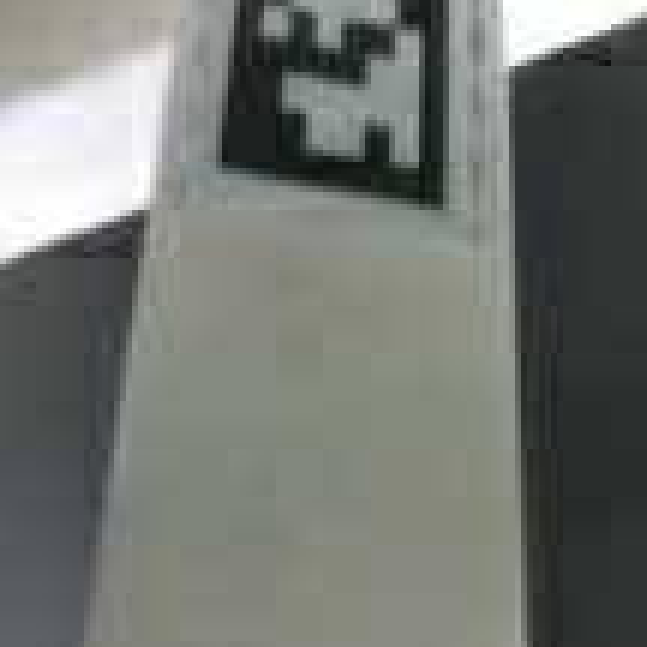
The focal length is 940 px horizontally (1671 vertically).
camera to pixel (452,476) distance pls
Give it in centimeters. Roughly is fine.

Estimated at 7 cm.

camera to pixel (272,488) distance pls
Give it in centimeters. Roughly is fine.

Estimated at 7 cm.

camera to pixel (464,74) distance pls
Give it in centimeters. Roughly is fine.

Estimated at 9 cm.

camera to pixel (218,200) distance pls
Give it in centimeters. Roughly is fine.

Estimated at 8 cm.

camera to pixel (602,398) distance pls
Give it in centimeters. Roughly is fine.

Estimated at 27 cm.

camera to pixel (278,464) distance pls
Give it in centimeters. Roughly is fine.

Estimated at 7 cm.

